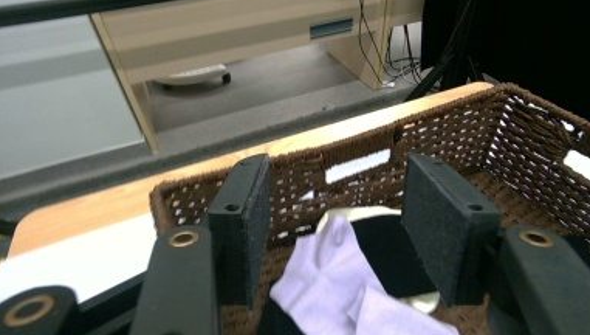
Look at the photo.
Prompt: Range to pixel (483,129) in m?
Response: 0.39 m

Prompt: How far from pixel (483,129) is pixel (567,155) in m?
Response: 0.09 m

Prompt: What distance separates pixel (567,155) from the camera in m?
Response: 0.32 m

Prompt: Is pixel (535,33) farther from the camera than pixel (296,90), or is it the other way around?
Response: pixel (296,90)

